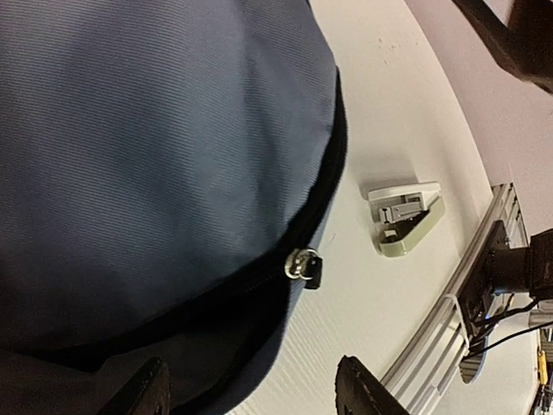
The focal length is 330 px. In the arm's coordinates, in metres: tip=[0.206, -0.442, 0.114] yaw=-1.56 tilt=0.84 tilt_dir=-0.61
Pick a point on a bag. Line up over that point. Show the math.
Bag: pixel (150, 124)
Where the gripper would land: (182, 334)
Gap right in the image: about -0.030 m
Gap up in the image: about 0.086 m
Image right, in the arm's axes = (cos(yaw), sin(yaw)) = (cos(-1.56), sin(-1.56)) = (0.011, -1.000)
Image up, in the arm's axes = (-sin(yaw), cos(yaw)) = (1.000, 0.011)
Move = gap right * image right + gap up * image up = -0.030 * (0.011, -1.000) + 0.086 * (1.000, 0.011) = (0.086, 0.031) m
Goal = tip + move = (0.206, -0.442) + (0.086, 0.031) = (0.292, -0.411) m
Length of the move = sqrt(0.086^2 + 0.031^2) = 0.091 m
Lined up before moving (within 0.02 m)? 0.091 >= 0.02, so no
